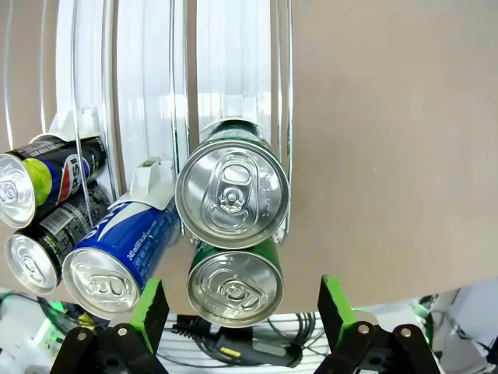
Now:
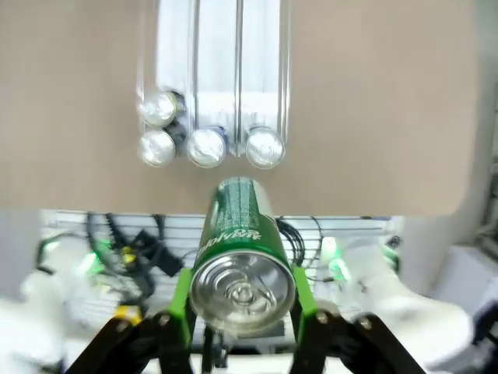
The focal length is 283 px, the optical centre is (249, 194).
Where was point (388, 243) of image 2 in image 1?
[423, 301]
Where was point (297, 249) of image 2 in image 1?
[305, 320]
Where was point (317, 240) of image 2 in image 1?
hidden
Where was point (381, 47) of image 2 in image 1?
[448, 31]
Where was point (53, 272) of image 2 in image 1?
[1, 350]
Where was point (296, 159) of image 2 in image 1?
[305, 234]
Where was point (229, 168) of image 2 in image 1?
[190, 252]
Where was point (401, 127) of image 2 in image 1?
[473, 167]
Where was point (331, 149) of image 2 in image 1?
[367, 214]
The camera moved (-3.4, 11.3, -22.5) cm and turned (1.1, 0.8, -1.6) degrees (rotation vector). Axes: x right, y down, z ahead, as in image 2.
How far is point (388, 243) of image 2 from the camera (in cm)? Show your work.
In image 1: (423, 301)
Lens distortion: too large to triangulate
Estimated depth ≈ 73.5 cm
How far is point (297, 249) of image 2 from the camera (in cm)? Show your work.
In image 1: (305, 320)
Lens distortion: too large to triangulate
Estimated depth ≈ 73.5 cm
